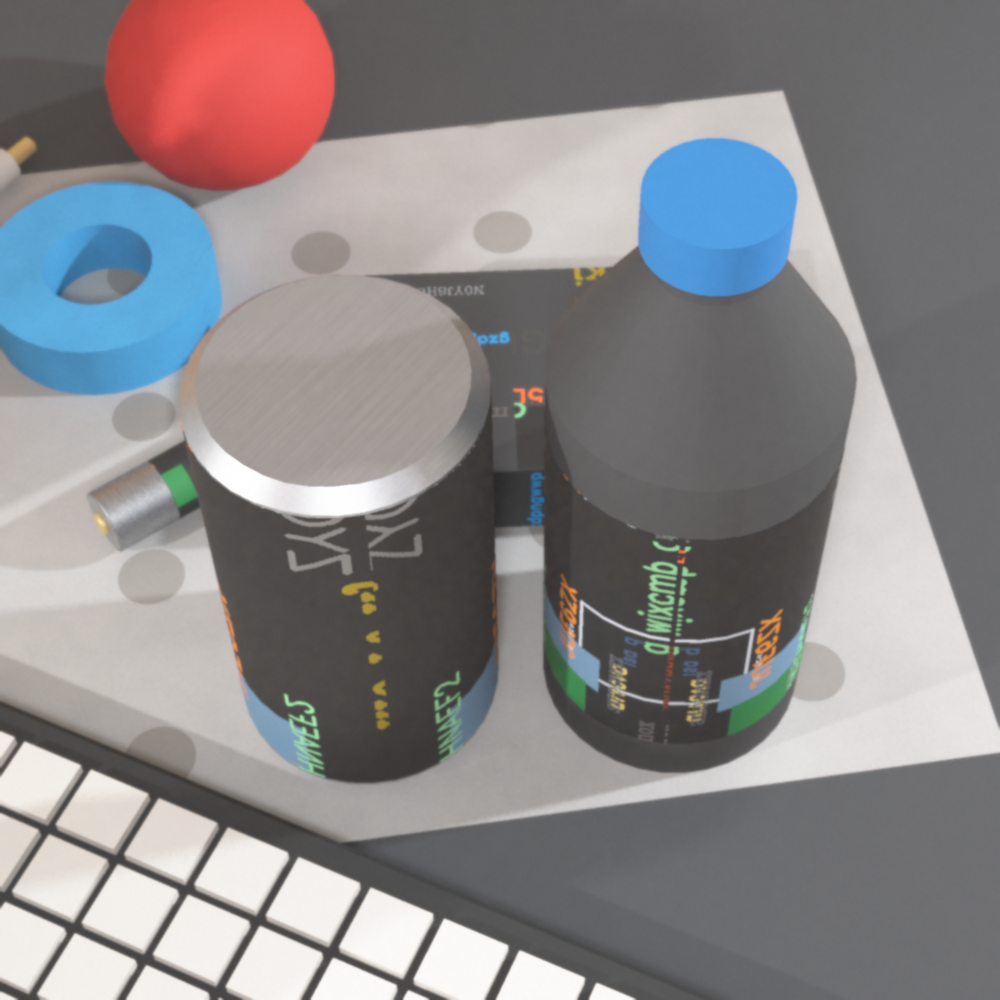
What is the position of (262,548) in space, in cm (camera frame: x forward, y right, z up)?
(41.4, -5.0, -1.0)

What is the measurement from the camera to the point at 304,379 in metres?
0.41

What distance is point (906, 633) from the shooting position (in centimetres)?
51.9

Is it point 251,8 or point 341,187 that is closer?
point 251,8

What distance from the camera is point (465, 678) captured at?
47.2cm

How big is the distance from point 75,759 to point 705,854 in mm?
156

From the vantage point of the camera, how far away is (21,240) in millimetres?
581

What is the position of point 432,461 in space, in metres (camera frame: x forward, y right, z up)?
(0.402, -0.014, 0.008)

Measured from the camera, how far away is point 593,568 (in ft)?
1.43

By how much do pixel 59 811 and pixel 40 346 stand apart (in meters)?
0.15

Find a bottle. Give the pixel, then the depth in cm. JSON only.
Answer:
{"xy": [690, 469], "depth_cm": 39.8}

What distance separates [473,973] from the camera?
446 millimetres

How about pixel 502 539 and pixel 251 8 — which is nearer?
pixel 502 539

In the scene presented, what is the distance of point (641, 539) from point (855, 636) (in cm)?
12.2

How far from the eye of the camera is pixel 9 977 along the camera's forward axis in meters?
0.45

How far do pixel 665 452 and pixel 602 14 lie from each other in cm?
31.1

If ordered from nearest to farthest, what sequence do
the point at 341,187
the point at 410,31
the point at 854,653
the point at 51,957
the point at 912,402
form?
the point at 51,957 < the point at 854,653 < the point at 912,402 < the point at 341,187 < the point at 410,31

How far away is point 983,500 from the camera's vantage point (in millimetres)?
545
